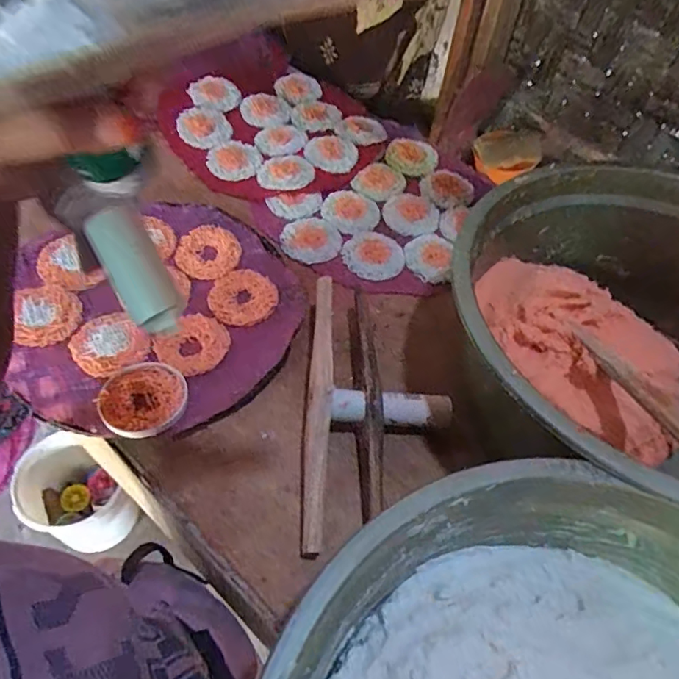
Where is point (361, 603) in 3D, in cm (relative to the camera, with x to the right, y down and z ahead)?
(1.5, 17.8, 36.5)

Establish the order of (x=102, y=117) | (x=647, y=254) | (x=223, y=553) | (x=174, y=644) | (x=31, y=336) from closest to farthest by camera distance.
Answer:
1. (x=102, y=117)
2. (x=174, y=644)
3. (x=223, y=553)
4. (x=31, y=336)
5. (x=647, y=254)

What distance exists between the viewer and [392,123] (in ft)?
2.922

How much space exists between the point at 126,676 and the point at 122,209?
24.1 centimetres

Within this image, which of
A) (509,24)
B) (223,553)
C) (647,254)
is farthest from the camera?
(509,24)

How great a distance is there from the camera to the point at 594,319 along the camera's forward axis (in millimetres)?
590

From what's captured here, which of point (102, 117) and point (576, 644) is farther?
point (576, 644)

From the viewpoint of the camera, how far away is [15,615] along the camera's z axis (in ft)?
0.815

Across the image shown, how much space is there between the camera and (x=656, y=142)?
82.7 cm

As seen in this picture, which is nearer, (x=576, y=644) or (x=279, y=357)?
(x=576, y=644)

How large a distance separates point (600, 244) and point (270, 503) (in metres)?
0.506

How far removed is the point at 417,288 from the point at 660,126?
1.543 ft

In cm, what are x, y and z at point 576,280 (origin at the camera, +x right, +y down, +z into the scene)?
(27.1, -6.8, 62.0)

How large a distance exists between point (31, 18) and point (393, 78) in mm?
820

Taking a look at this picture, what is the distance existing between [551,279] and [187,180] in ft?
1.641

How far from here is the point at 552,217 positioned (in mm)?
635

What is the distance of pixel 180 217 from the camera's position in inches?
28.21

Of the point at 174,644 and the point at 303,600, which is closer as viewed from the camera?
the point at 303,600

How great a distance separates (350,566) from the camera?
328mm

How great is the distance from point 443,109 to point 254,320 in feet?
1.821

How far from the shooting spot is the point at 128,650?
27.9 cm

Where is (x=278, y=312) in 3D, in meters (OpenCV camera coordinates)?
(-0.072, -0.032, 0.638)

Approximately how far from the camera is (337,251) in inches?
28.27
